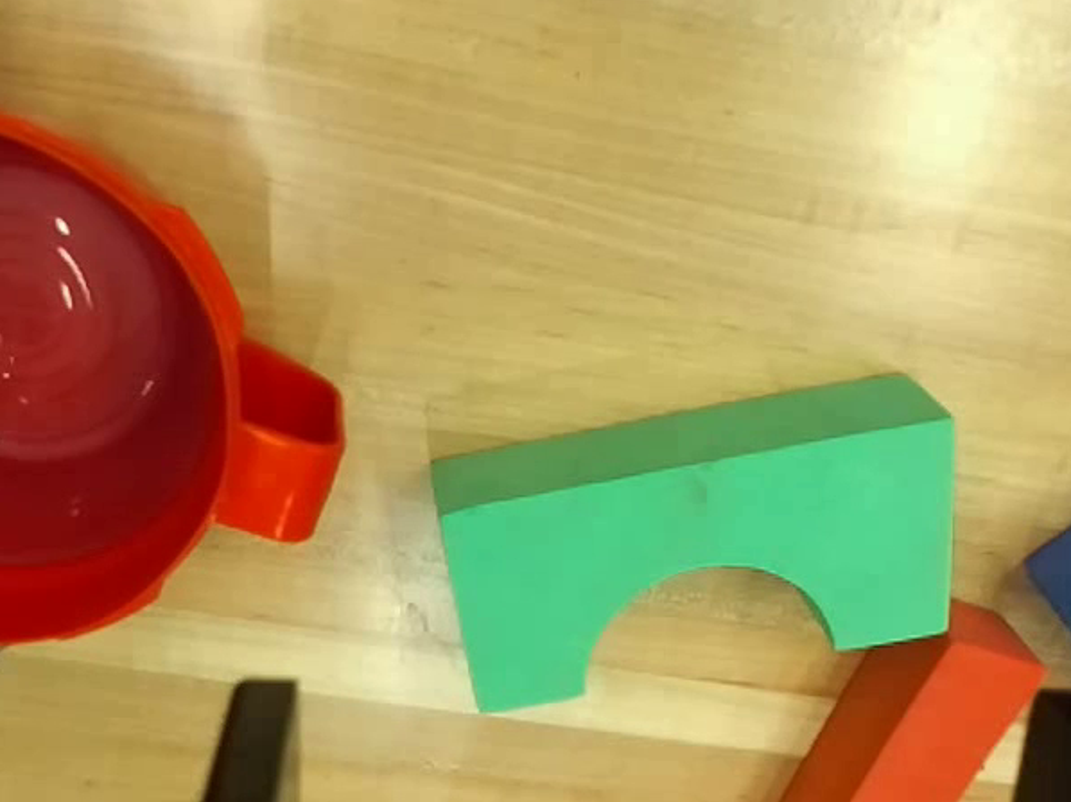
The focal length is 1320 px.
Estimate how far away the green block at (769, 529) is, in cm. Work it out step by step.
Real size ≈ 15.2 cm
Edge pixels: (452, 585), (952, 498)
Size in pixels = √((952 − 452)² + (585 − 498)²) = 508 px
Depth = focal length × real size / size in pixels = 1320 × 15.2 / 508 = 39.5 cm
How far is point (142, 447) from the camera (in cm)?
38.7
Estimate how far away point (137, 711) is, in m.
0.459
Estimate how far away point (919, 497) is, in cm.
39.3
